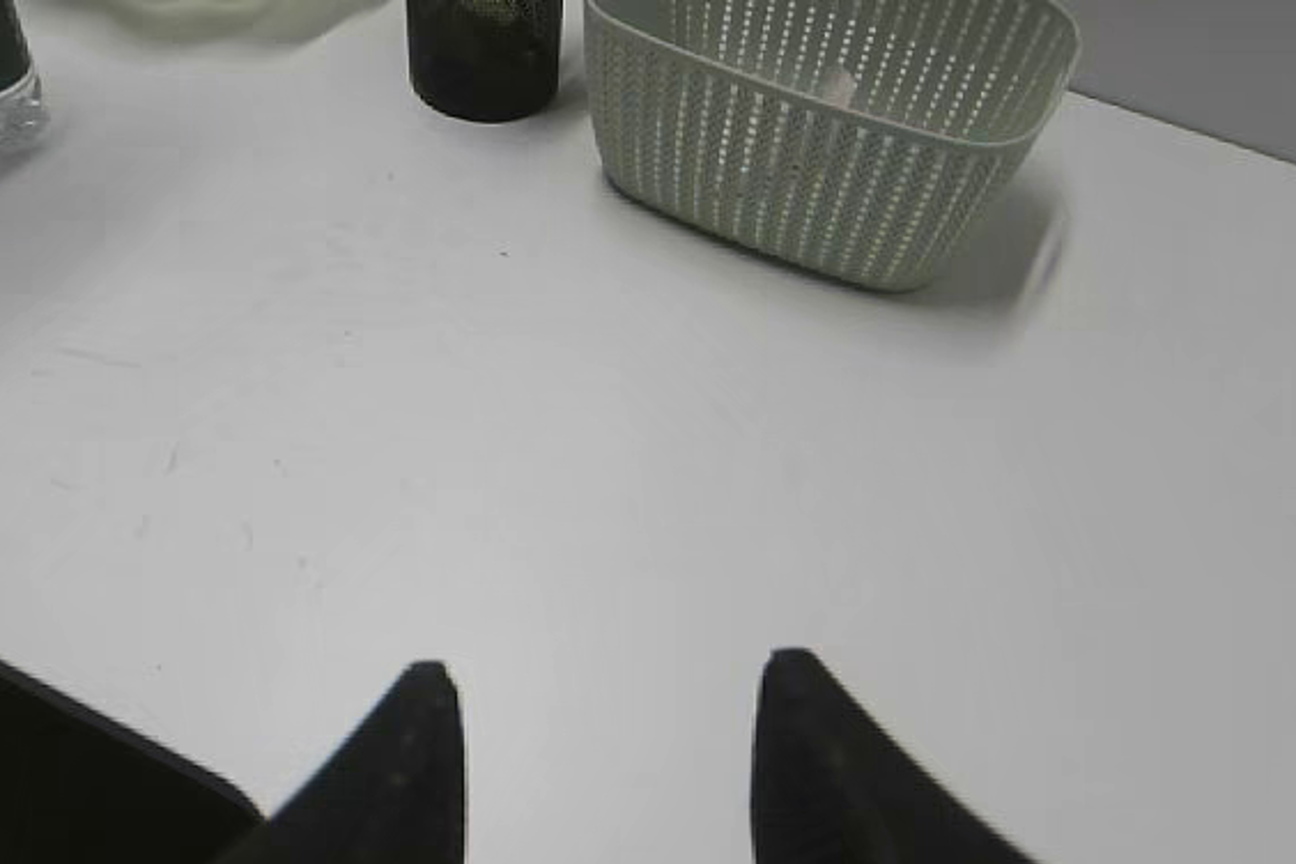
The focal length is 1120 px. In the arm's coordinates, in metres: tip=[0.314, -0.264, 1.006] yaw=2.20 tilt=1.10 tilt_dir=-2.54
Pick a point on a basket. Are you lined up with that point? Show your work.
Basket: pixel (828, 116)
Going straight down, the gripper lands: below the picture
Offset right in the picture ≈ 0.099 m
Offset up in the picture ≈ 0.343 m
Picture right, in the arm's axes = (cos(yaw), sin(yaw)) = (cos(2.20), sin(2.20)) = (-0.589, 0.808)
Picture up, in the arm's axes = (-sin(yaw), cos(yaw)) = (-0.808, -0.589)
Move = offset right × picture right + offset up × picture up = 0.099 × (-0.589, 0.808) + 0.343 × (-0.808, -0.589) = (-0.335, -0.122) m
New position = tip + move = (0.314, -0.264) + (-0.335, -0.122) = (-0.021, -0.386) m
Length of the move = √((-0.335)² + (-0.122)²) = 0.357 m
Lined up (within 0.02 m)? 0.357 ≥ 0.02, so no
